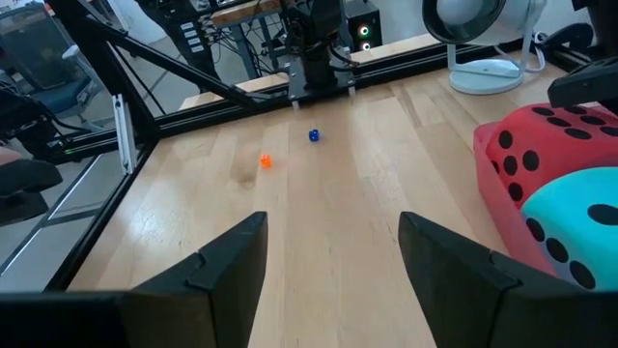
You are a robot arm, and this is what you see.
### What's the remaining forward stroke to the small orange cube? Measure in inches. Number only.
13.6

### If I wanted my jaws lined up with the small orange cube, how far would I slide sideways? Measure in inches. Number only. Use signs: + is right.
-2.9

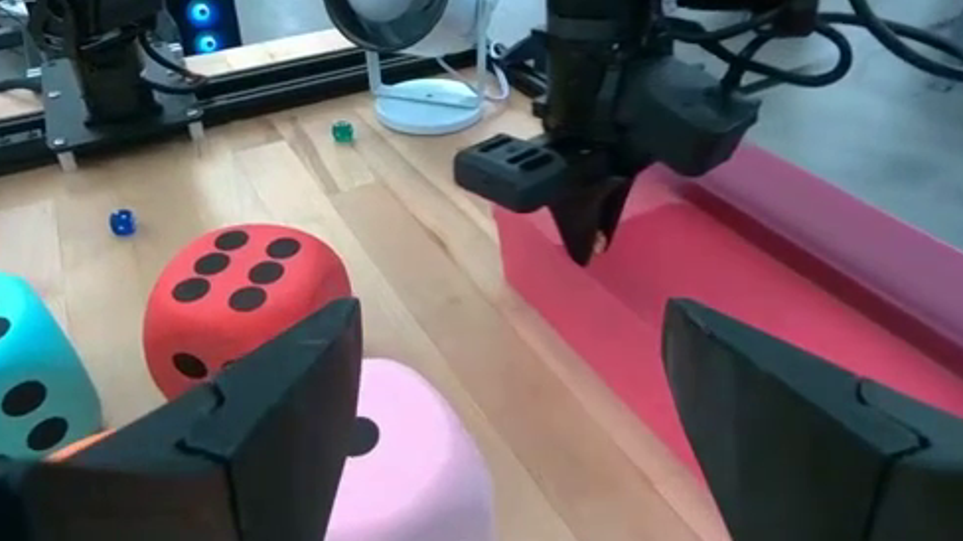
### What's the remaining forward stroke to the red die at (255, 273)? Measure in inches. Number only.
7.1

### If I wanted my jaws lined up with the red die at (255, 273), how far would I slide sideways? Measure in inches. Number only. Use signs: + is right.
-4.3

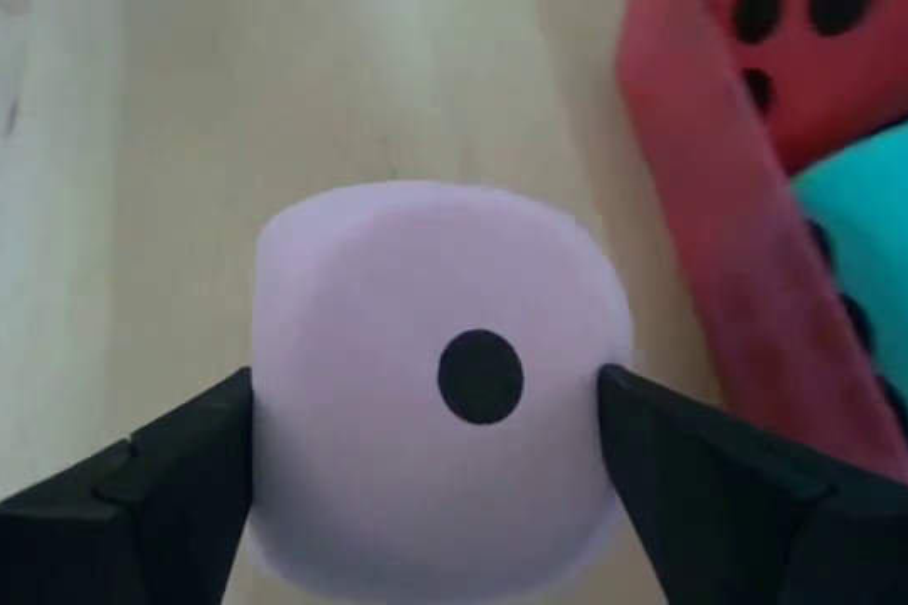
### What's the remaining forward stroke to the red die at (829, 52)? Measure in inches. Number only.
2.6

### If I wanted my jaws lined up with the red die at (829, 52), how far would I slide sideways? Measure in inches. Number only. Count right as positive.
4.4

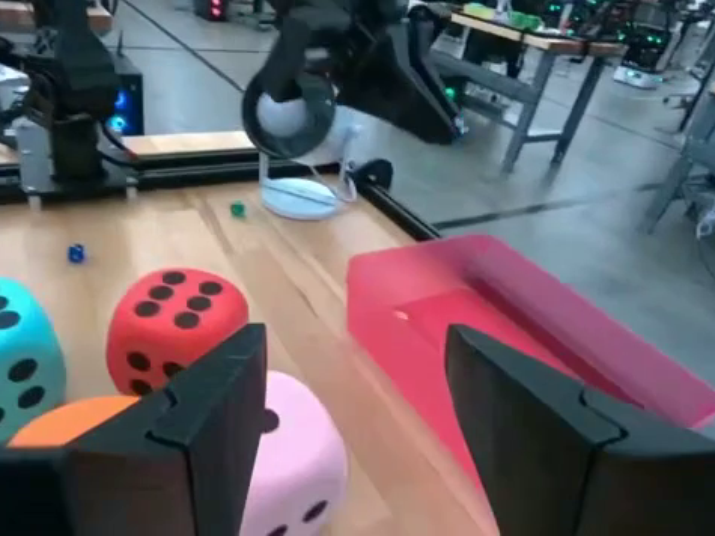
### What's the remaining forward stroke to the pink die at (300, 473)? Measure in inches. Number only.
3.7

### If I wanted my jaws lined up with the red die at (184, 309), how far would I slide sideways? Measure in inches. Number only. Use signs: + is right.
-4.0

